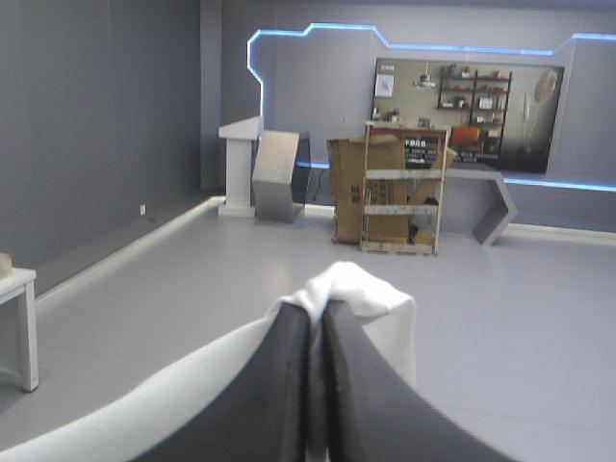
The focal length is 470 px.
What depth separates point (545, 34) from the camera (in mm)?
4692

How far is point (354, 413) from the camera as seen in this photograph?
0.07 metres

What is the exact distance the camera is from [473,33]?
15.965 ft

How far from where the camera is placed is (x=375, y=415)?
0.07 m

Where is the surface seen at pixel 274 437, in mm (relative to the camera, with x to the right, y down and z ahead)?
(-4, 31, 64)

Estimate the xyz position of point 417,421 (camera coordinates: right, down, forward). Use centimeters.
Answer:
(1.6, 3.1, 6.9)

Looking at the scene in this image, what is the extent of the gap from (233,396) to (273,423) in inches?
0.46

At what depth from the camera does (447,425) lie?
0.07 metres

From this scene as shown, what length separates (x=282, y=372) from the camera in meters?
0.08

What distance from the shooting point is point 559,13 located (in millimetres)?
4634

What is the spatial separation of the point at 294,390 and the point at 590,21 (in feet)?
18.28

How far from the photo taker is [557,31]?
15.308 ft

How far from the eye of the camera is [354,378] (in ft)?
0.27

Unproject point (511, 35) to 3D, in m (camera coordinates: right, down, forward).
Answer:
(2.028, -1.723, 4.761)
